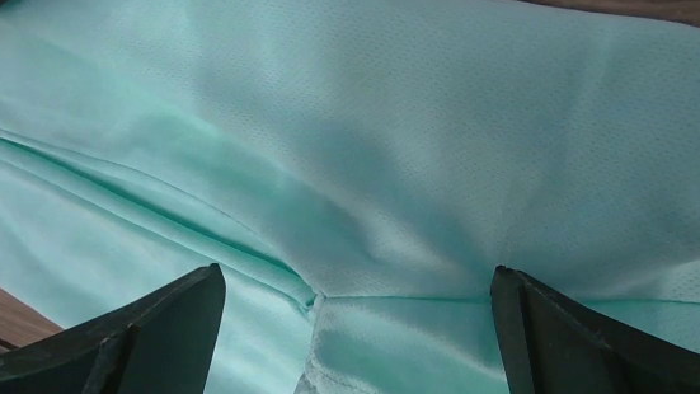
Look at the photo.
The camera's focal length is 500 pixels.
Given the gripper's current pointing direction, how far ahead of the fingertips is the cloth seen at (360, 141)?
Roughly 4 cm ahead of the tips.
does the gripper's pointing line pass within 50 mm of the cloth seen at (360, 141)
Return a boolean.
true
